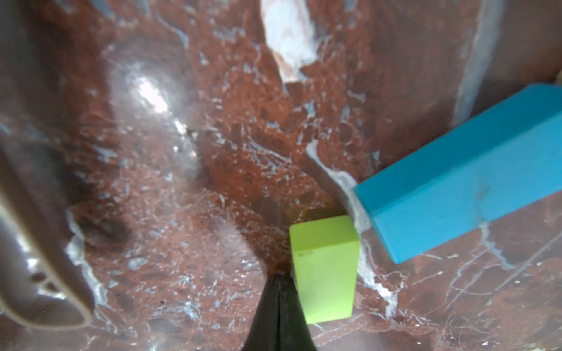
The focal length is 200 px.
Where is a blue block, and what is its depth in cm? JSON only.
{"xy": [490, 167], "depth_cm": 5.4}
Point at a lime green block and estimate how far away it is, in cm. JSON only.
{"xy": [325, 240], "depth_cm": 7.2}
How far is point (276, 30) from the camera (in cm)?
4.8
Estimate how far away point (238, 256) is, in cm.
8.5
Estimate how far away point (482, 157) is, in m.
0.053
